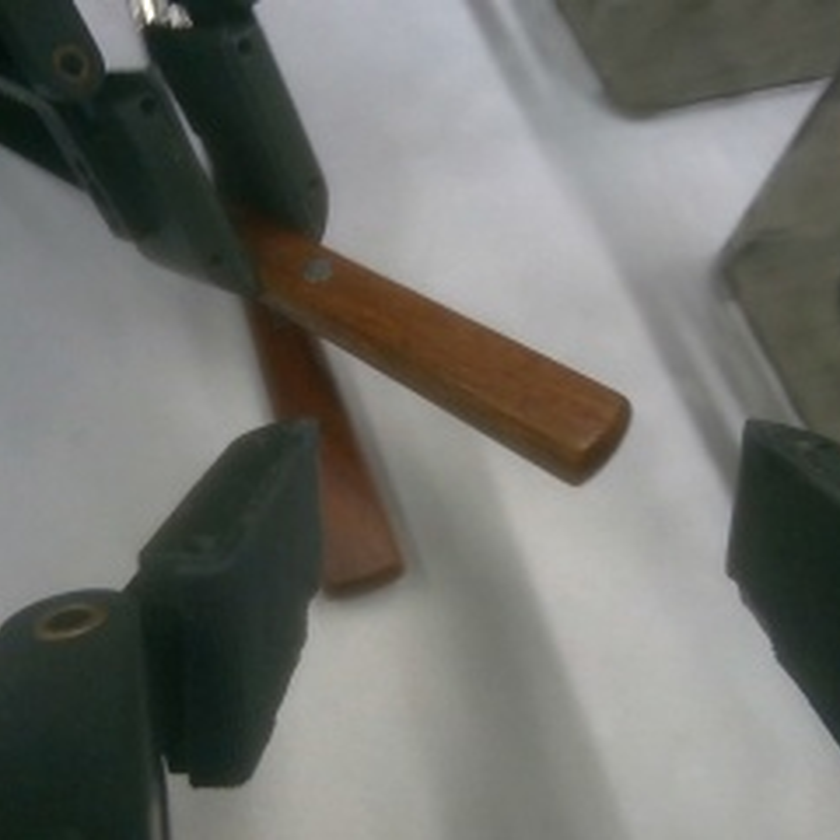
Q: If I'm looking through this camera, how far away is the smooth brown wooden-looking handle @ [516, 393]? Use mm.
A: The depth of the smooth brown wooden-looking handle @ [516, 393] is 123 mm.
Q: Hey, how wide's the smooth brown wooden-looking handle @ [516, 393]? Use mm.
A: The width of the smooth brown wooden-looking handle @ [516, 393] is 14 mm.
